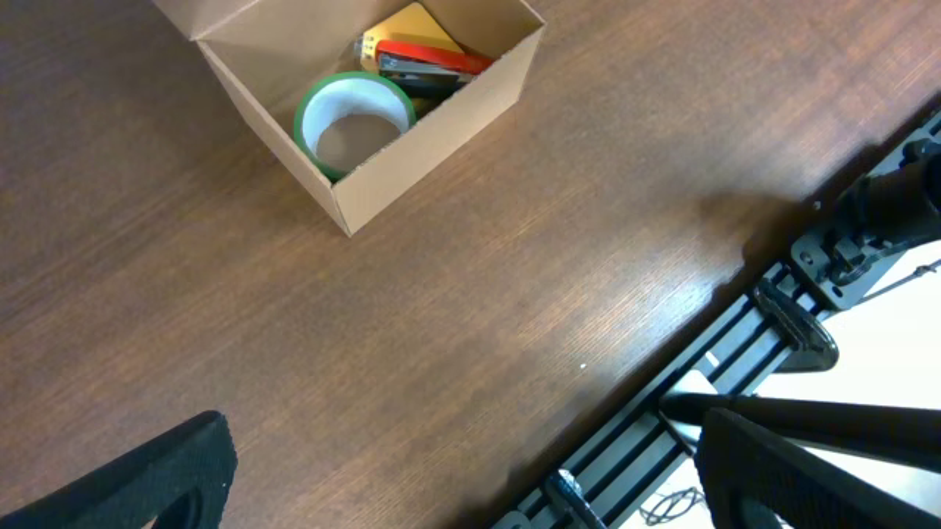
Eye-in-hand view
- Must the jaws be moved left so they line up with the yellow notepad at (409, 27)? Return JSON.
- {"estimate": true}
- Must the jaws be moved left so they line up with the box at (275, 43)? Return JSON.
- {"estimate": true}
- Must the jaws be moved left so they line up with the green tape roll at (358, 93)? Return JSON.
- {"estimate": true}
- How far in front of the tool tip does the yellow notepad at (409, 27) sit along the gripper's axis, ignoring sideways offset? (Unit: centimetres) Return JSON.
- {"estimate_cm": 39.0}
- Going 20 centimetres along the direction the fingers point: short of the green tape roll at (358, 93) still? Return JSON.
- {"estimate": true}
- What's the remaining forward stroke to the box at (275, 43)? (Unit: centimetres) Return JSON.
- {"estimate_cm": 31.3}
